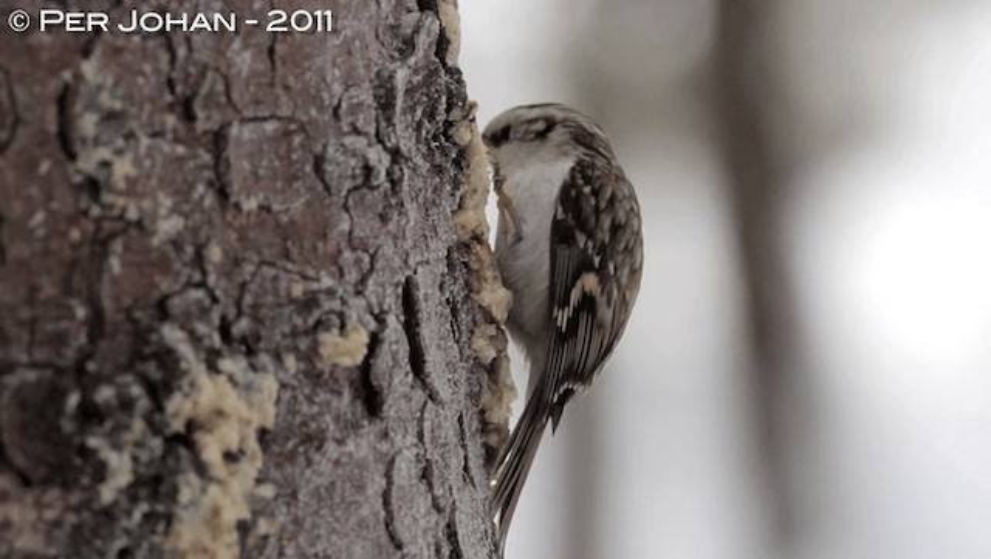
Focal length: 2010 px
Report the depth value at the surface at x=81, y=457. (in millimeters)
316mm
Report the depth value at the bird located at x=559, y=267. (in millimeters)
506mm
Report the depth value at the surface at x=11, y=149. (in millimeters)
318mm
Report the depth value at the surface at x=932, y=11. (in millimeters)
628mm
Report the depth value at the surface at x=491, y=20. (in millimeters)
610mm
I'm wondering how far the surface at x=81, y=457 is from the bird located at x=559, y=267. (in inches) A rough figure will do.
8in
